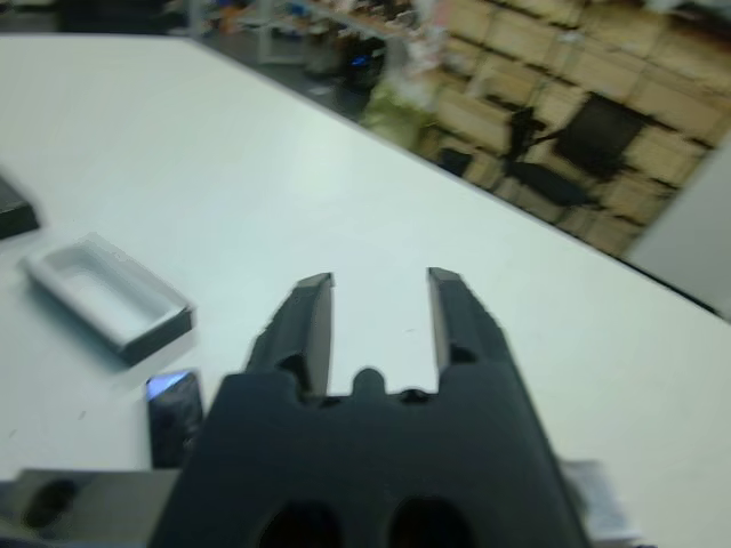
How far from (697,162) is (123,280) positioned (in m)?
2.792

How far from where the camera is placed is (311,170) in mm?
478

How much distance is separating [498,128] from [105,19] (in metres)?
2.325

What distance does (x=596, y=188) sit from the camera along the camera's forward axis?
6.699 feet

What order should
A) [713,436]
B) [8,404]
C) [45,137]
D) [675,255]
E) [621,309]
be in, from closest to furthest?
[8,404] → [713,436] → [45,137] → [621,309] → [675,255]

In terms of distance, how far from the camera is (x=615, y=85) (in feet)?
6.787

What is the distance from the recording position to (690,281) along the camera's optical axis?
208.3 centimetres

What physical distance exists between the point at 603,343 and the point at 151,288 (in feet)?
1.424

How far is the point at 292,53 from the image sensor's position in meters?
3.777

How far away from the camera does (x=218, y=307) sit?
0.262m

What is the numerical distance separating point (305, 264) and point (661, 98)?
2644 mm

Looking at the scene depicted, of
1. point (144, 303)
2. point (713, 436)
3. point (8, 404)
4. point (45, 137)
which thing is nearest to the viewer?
point (8, 404)

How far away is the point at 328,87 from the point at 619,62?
246.2 centimetres

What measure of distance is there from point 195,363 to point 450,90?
2.707 meters

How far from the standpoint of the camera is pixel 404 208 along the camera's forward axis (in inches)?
18.74

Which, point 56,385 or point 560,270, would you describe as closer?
point 56,385

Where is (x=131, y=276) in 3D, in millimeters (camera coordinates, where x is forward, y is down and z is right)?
(231, -11, -168)

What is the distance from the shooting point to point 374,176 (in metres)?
0.525

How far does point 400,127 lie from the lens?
232.9 cm

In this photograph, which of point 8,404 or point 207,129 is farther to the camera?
point 207,129

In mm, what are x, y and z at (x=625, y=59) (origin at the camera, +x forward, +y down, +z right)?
(2004, -1413, 1500)

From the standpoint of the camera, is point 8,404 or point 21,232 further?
point 21,232

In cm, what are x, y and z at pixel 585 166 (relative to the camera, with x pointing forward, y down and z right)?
(203.8, -76.7, 125.4)
